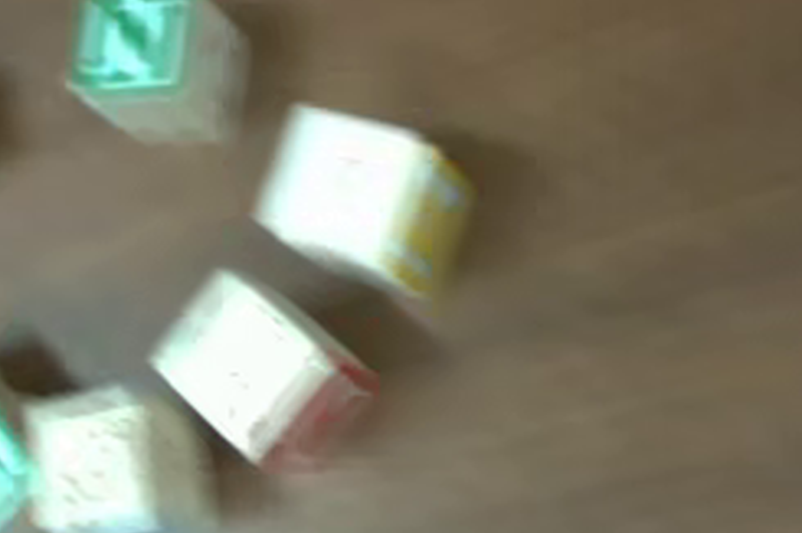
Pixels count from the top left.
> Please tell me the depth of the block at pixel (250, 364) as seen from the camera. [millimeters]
235 mm
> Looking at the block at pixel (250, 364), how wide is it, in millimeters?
45 mm
